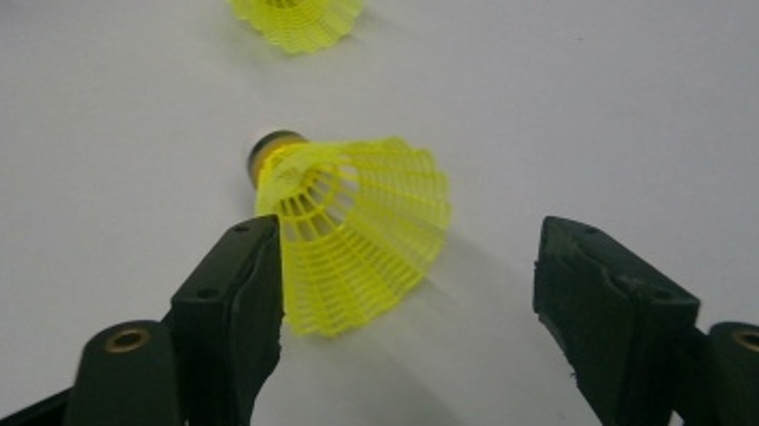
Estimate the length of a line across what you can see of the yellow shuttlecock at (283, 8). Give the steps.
Physical size ≈ 6.8 cm
Opposite edges: (234, 8), (361, 8)
Size in pixels = 361 − 234 = 127 px
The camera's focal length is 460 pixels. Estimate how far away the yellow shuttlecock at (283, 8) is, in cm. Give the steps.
Depth = focal length × physical size / size in pixels = 460 × 6.8 / 127 = 24.6 cm
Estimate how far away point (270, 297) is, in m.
0.089
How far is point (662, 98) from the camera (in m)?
0.217
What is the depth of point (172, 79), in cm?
23.3
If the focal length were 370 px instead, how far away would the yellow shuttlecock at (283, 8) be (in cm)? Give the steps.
Depth = focal length × physical size / size in pixels = 370 × 6.8 / 127 = 19.8 cm
